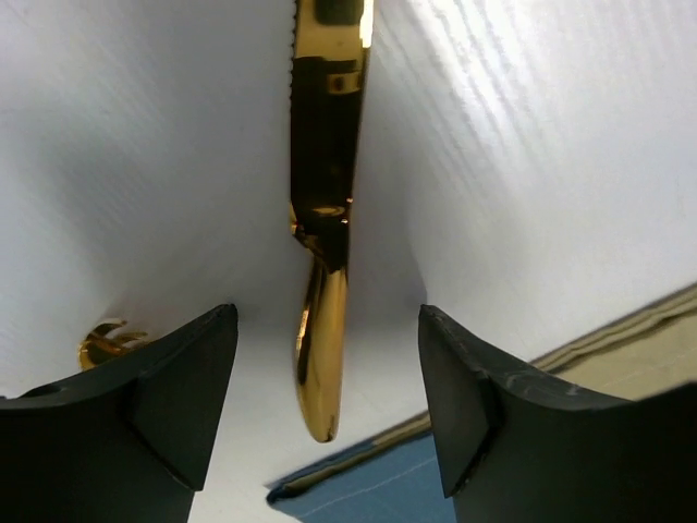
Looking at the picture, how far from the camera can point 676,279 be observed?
14.9 cm

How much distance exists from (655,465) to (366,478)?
0.613 feet

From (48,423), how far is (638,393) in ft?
0.691

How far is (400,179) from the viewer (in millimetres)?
125

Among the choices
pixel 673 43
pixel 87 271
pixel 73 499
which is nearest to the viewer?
pixel 73 499

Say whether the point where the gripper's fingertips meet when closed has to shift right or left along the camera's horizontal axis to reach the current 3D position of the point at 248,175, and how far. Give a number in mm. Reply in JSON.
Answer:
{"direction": "left", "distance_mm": 21}

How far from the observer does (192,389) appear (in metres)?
0.107

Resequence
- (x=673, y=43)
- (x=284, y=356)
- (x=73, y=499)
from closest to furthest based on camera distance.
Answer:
(x=73, y=499) → (x=673, y=43) → (x=284, y=356)

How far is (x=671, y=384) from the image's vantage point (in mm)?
178

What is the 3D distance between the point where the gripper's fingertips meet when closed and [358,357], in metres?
0.027

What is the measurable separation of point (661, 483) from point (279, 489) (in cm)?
20.3

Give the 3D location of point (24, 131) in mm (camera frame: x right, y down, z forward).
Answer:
(-85, -36, 113)

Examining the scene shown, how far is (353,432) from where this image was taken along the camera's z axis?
0.189 meters

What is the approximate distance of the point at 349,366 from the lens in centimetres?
16.7

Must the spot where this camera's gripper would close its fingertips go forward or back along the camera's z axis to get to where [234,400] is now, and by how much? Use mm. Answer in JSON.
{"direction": "forward", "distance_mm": 26}

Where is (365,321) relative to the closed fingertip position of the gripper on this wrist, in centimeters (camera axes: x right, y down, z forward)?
(1.4, 0.3, 0.5)

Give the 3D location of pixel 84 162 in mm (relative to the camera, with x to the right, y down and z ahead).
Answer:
(-72, -29, 118)

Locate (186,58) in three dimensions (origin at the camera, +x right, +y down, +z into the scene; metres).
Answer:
(-0.038, -0.051, 0.105)

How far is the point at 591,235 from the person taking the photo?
138 mm

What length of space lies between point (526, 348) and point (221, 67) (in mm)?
143

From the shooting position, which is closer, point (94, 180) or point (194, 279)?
point (94, 180)

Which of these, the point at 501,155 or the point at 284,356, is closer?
the point at 501,155

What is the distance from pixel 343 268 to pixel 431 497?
5.92 inches

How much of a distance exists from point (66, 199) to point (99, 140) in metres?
0.023

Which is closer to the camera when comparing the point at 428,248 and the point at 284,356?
the point at 428,248

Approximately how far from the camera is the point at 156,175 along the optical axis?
4.78 inches

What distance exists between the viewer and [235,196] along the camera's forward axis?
4.95 inches
